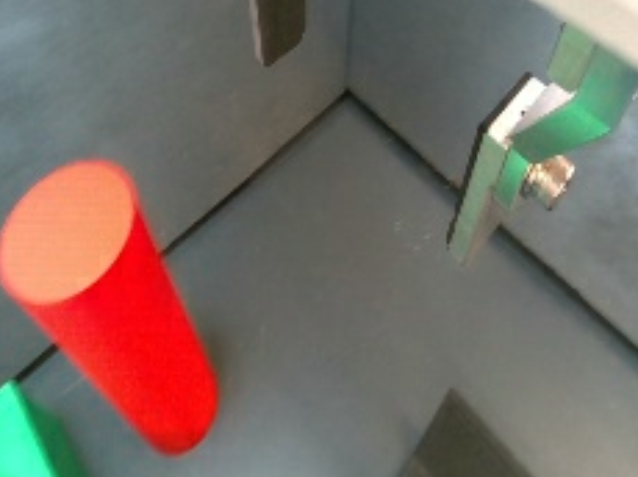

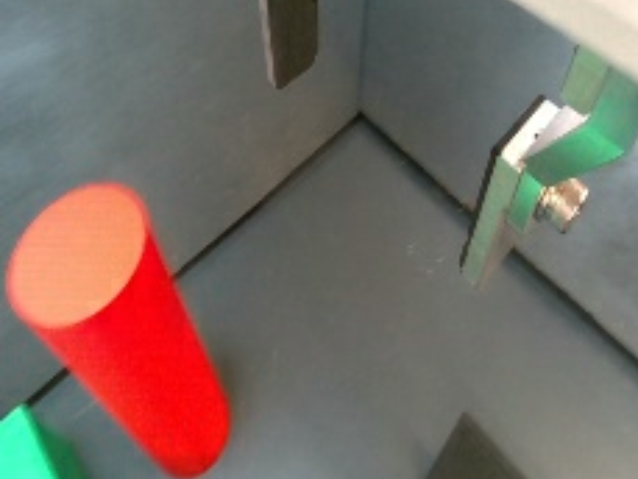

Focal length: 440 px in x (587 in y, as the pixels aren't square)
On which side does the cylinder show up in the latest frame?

left

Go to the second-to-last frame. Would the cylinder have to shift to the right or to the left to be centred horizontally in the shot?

right

